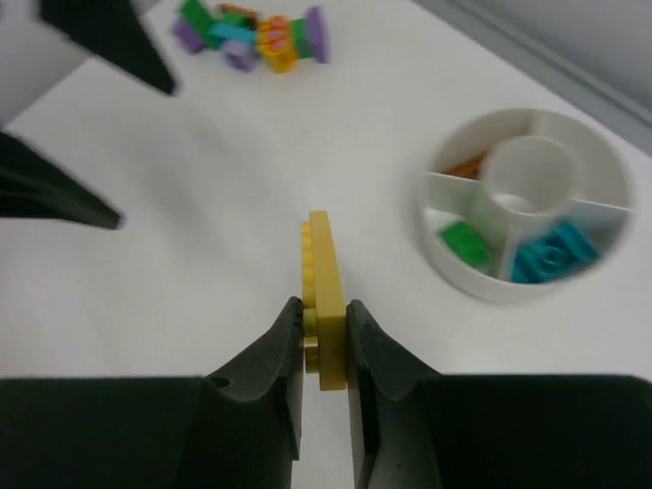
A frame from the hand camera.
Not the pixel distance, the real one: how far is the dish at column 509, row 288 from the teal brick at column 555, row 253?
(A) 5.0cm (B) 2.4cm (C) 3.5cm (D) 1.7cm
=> (A) 5.0cm
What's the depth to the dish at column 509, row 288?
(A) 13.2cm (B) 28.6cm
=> (B) 28.6cm
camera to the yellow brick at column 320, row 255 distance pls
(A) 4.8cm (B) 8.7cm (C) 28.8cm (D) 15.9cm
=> (D) 15.9cm
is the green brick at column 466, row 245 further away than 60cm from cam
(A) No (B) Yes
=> (A) No
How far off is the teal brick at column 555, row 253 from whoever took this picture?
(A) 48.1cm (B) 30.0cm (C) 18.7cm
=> (B) 30.0cm
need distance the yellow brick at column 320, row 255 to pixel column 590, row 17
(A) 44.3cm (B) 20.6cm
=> (A) 44.3cm
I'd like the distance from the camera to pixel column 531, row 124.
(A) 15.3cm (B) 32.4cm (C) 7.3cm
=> (B) 32.4cm
